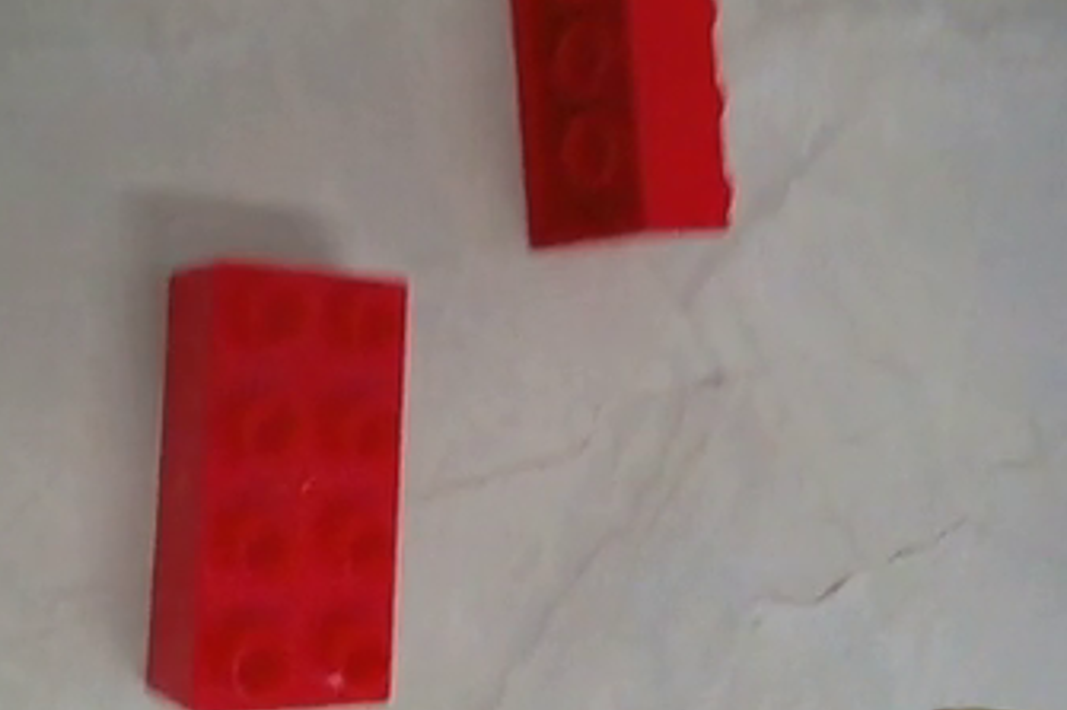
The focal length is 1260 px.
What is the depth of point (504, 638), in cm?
21.9
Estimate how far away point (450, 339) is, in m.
0.217
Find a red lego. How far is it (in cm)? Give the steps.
Position in the image: (272, 606)
Endpoints: (267, 708), (289, 270)
Size in the image = sqrt((289 - 267)^2 + (708 - 270)^2) = 439 px
Physical size ≈ 6.1 cm
Distance = focal length * physical size / size in the image = 1260 * 6.1 / 439 = 17.5 cm
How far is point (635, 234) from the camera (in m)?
0.203
